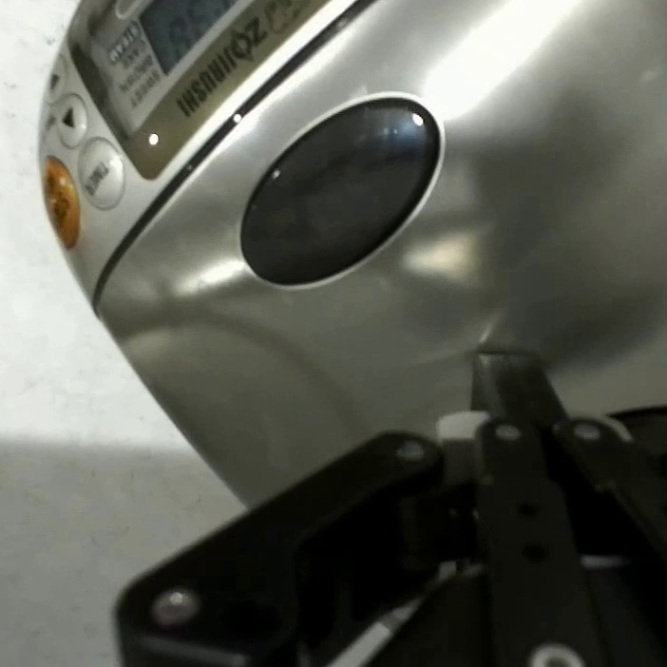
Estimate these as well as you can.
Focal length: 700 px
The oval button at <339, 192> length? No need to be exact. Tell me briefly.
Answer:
My estimate is 58 mm.
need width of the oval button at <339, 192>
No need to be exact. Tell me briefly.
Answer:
The oval button at <339, 192>: about 32 mm.
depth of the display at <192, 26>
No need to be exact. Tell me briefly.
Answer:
Looks like 180 mm.
